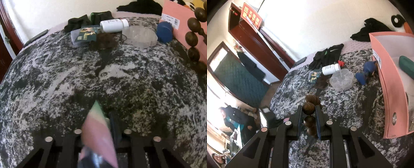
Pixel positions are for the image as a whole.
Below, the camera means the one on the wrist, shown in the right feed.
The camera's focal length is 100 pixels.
[INFO] depth at the doorway @ (239,72): 1.695 m
[INFO] less depth (the point at (286,151) vs the point at (308,143)): the point at (286,151)
[INFO] true distance the doorway @ (239,72) to the point at (286,151): 2.500 m
[INFO] camera-to-point at (268,67) distance: 1.537 m
[INFO] camera range to the point at (350,103): 0.271 m
[INFO] depth reading for the point at (326,37): 0.625 m
[INFO] the point at (325,61) depth (from camera): 0.474 m
[INFO] camera depth of the point at (324,45): 0.703 m
